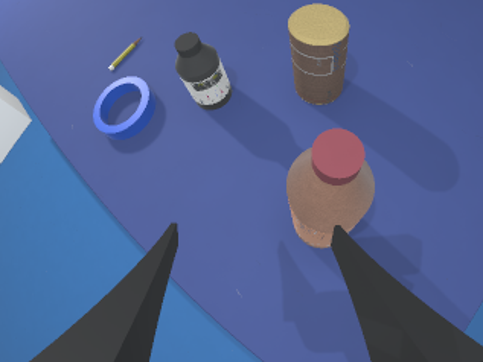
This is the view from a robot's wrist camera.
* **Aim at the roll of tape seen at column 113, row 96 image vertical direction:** up
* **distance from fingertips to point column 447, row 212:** 0.29 meters
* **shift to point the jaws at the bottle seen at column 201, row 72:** 0.05 meters to the left, 0.07 meters up
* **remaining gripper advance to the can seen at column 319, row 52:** 0.19 meters
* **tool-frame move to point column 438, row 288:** 0.22 meters to the right, 0.14 meters down, 0.10 meters forward
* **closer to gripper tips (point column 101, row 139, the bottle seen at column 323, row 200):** the bottle seen at column 323, row 200
